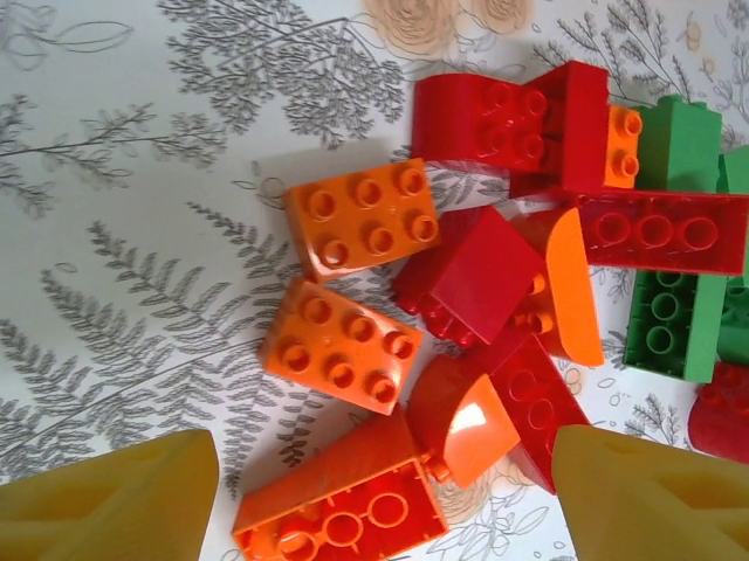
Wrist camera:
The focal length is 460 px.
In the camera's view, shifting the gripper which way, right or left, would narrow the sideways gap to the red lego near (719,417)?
Right.
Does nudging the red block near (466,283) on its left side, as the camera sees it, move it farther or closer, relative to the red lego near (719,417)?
Closer.
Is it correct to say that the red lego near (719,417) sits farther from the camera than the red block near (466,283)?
Yes.
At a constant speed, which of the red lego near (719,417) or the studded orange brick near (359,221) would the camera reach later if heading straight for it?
The red lego.
